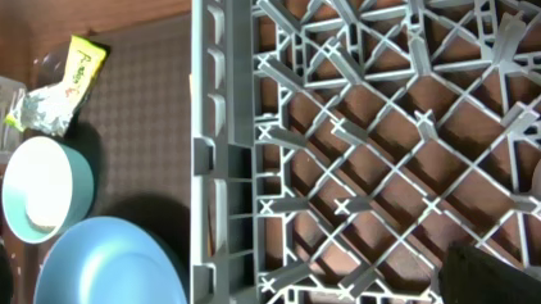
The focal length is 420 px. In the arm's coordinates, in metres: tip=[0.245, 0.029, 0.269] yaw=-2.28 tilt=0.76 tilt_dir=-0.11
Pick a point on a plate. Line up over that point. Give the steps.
Plate: pixel (112, 286)
Going straight down, the gripper lands at: (390, 225)
Gap right in the image ~ -0.292 m
Gap up in the image ~ -0.076 m
Image right, in the arm's axes = (cos(yaw), sin(yaw)) = (cos(-2.28), sin(-2.28)) = (-0.651, -0.759)
Image up, in the arm's axes = (-sin(yaw), cos(yaw)) = (0.759, -0.651)
Move = gap right * image right + gap up * image up = -0.292 * (-0.651, -0.759) + (-0.076) * (0.759, -0.651) = (0.132, 0.271) m
New position = tip + move = (0.245, 0.029) + (0.132, 0.271) = (0.377, 0.300) m
Distance to move = sqrt(0.132**2 + 0.271**2) = 0.301 m
Lined up before moving (within 0.02 m)? 0.301 >= 0.02, so no
